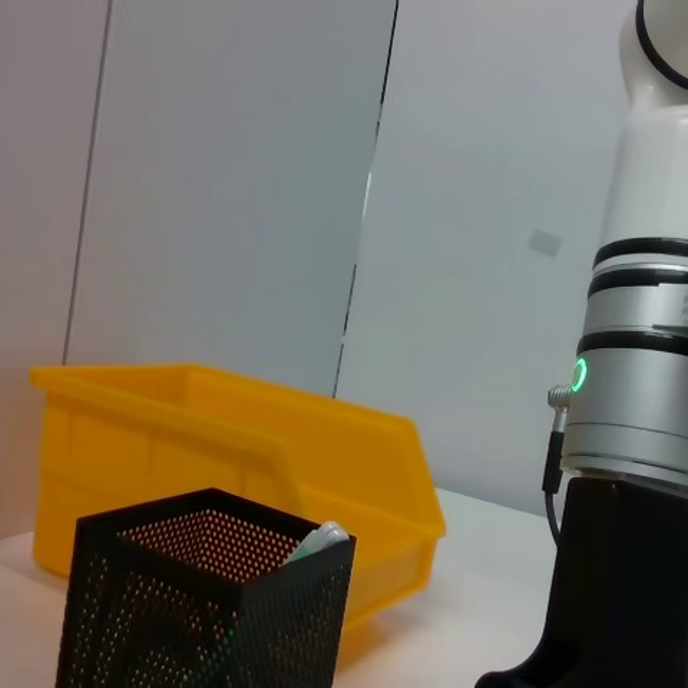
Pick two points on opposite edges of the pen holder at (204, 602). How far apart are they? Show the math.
Actual span ≈ 9.9 cm
Edges: (68, 588), (349, 588)
Span in pixels = 349 - 68 = 281 px
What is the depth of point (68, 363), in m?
0.590
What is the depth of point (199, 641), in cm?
27.8
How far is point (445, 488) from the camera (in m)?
0.920
